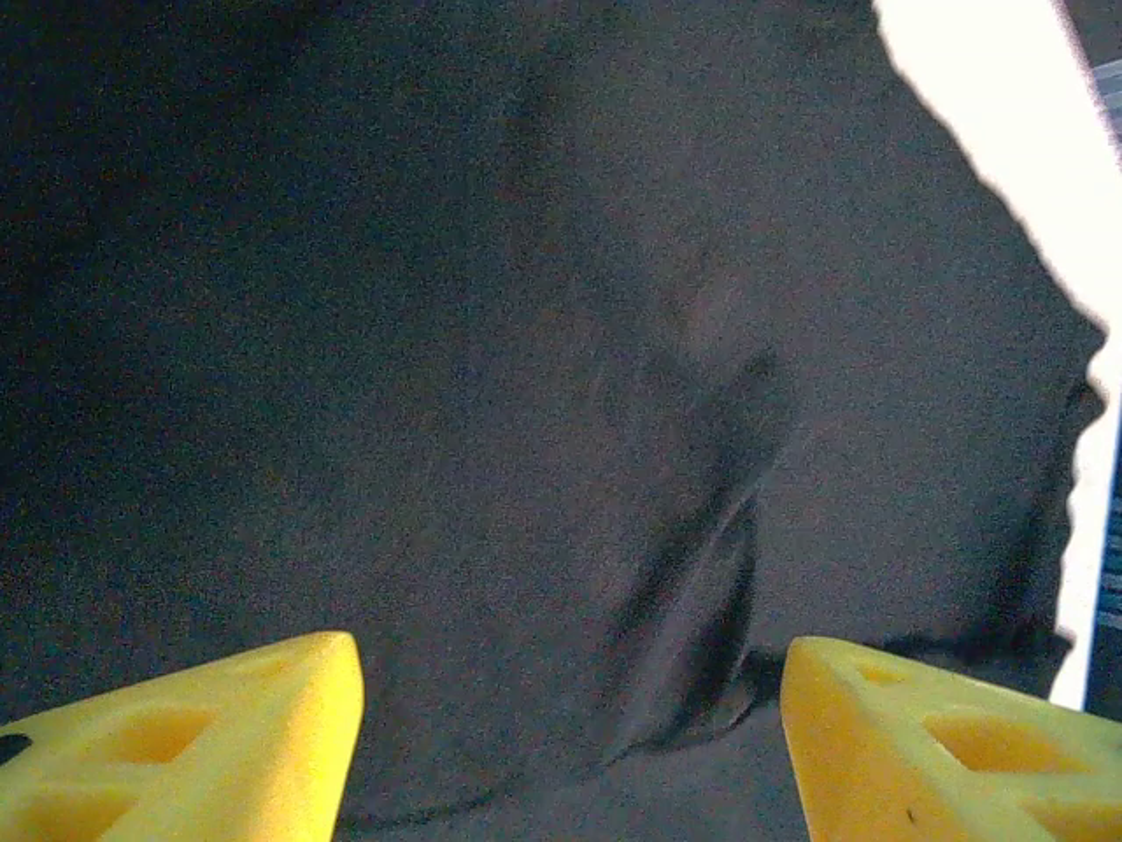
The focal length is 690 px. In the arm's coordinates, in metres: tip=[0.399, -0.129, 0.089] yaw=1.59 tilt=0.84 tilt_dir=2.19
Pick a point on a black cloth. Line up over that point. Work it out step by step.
Black cloth: at (593, 355)
Spot straight below the gripper: (338, 567)
Offset right in the image ≈ 0.075 m
Offset up in the image ≈ 0.049 m
Image right, in the arm's axes = (cos(yaw), sin(yaw)) = (cos(1.59), sin(1.59)) = (-0.019, 1.000)
Image up, in the arm's axes = (-sin(yaw), cos(yaw)) = (-1.000, -0.019)
Move = offset right · image right + offset up · image up = 0.075 · (-0.019, 1.000) + 0.049 · (-1.000, -0.019) = (-0.050, 0.074) m
Goal = tip + move = (0.399, -0.129) + (-0.050, 0.074) = (0.349, -0.055) m
Distance to move = √((-0.050)² + 0.074²) = 0.089 m
Lined up before the move (within 0.02 m)? 0.089 ≥ 0.02, so no
